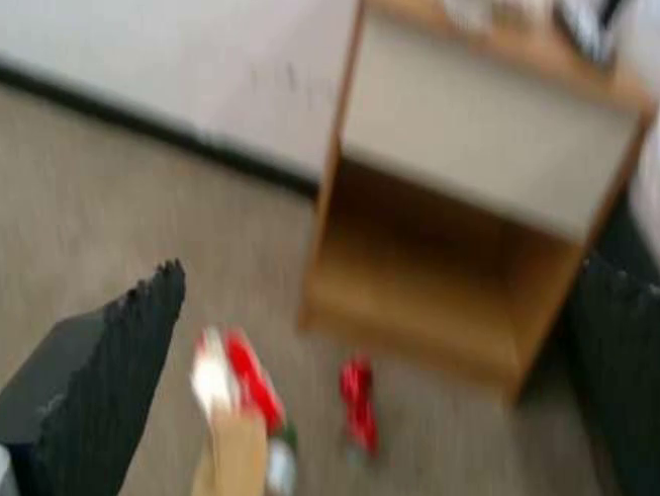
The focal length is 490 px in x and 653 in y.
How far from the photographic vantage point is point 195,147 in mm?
1056

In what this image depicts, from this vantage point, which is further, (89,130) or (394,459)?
(89,130)

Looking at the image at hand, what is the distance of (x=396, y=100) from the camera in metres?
0.629

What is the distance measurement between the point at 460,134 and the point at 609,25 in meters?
0.364

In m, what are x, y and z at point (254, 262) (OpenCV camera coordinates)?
(-0.141, 0.021, 0.923)

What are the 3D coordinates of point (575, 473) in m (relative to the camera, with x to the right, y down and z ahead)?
(0.401, 0.276, 0.772)

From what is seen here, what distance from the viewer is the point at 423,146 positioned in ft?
2.138

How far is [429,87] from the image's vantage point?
0.615m

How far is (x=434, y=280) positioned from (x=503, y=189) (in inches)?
9.87

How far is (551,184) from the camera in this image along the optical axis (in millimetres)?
651

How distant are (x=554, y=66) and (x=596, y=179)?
0.453 feet

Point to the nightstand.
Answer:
(469, 211)

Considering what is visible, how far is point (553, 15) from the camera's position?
2.290 feet

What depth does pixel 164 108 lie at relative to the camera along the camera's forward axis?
3.381 feet

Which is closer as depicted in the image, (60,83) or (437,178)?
(437,178)

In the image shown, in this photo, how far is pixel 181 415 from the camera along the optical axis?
0.687 meters

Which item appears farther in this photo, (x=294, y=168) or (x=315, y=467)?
(x=294, y=168)

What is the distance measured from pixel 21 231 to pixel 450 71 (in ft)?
2.321
